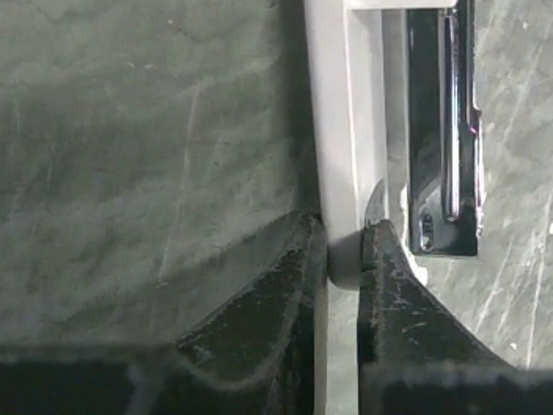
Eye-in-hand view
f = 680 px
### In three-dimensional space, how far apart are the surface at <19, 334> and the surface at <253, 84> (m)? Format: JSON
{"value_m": 0.062}

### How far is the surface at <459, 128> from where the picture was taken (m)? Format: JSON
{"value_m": 0.132}

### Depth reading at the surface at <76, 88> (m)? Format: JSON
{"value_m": 0.119}

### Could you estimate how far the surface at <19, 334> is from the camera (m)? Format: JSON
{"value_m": 0.127}

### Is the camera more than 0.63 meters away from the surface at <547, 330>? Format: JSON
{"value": false}

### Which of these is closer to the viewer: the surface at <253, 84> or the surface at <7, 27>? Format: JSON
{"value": "surface at <7, 27>"}

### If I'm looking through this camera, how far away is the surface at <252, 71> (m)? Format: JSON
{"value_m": 0.139}

